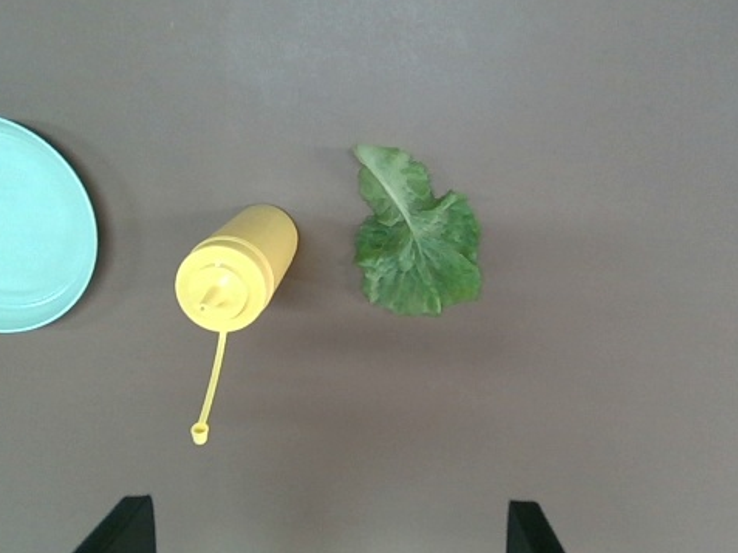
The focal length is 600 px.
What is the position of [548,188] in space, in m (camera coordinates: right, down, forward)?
(0.163, -0.080, 0.545)

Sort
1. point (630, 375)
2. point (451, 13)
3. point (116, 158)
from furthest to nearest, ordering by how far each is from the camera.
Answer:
point (630, 375) → point (116, 158) → point (451, 13)

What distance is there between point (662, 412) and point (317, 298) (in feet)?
1.216

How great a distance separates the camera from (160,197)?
554 mm

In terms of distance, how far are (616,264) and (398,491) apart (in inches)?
12.75

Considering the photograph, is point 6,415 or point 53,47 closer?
point 53,47

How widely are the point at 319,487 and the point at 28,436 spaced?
1.020 feet

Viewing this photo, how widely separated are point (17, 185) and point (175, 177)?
0.143m

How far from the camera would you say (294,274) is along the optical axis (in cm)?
57.2

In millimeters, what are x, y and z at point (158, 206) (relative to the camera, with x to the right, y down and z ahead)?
(-194, -64, 556)

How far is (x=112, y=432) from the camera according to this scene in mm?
622

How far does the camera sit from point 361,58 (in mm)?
518

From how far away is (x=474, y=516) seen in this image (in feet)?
2.102

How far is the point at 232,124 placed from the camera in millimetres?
535

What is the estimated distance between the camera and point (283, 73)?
523 mm

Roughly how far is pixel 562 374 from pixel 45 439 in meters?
0.540

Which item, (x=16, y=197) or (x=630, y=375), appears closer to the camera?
(x=16, y=197)

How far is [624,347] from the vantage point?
585 millimetres

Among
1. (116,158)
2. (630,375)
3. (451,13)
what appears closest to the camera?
(451,13)

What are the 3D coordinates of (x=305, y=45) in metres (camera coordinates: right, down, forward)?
(-0.054, -0.196, 0.516)

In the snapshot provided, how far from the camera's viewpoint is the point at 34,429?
62.3 centimetres

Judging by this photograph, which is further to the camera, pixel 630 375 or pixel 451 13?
pixel 630 375

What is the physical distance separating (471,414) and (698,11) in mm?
416
